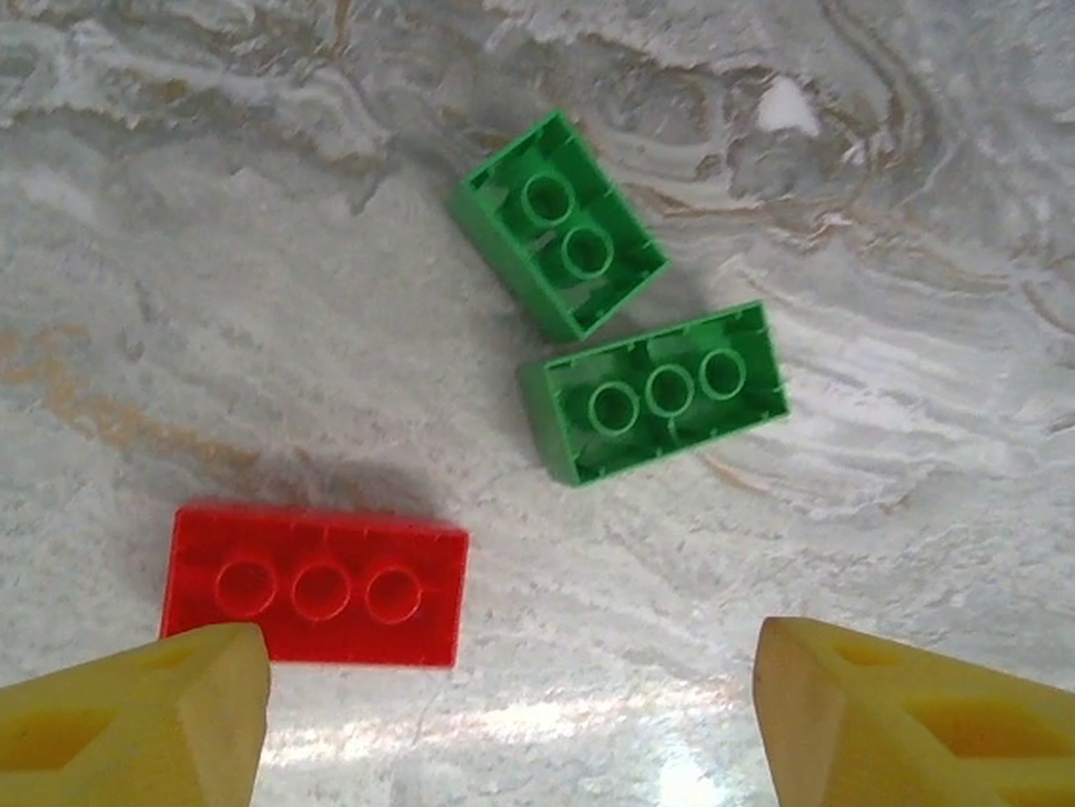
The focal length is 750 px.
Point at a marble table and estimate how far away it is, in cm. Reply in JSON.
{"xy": [680, 781], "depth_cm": 21.1}
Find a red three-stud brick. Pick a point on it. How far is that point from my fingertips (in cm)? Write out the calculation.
Where the fingertips would meet: pixel (508, 662), depth ≈ 9.3 cm
Red three-stud brick: pixel (318, 587), depth ≈ 16.6 cm
Forward = object depth - fingertip depth = 16.6 - 9.3 = 7.3 cm
Right of the fingertips ≈ -4.1 cm
Down from the fingertips ≈ 1.1 cm
Straight-line distance = √(forward² + right² + down²) = √(7.3² + (-4.1)² + 1.1²) = 8.4 cm
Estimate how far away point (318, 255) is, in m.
0.188
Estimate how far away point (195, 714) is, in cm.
7.4
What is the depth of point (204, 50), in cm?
18.2
